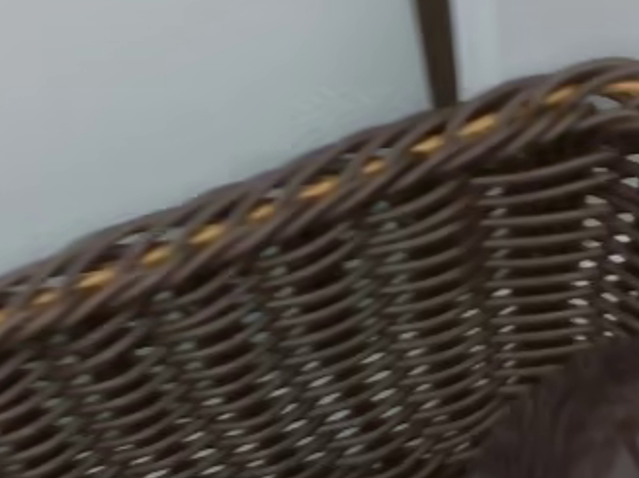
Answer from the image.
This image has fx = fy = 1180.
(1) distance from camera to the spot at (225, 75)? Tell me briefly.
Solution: Roughly 31.9 centimetres.
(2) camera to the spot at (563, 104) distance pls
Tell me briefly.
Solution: 30.2 centimetres or so.
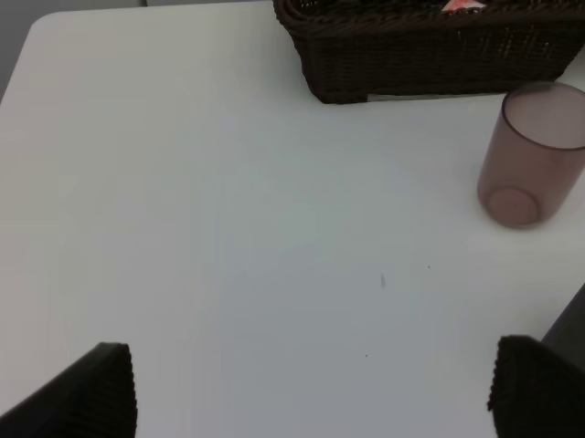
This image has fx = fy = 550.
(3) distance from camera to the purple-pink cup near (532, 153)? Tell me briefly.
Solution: Roughly 39.1 centimetres.
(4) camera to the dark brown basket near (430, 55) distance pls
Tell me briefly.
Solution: 50.5 centimetres or so.
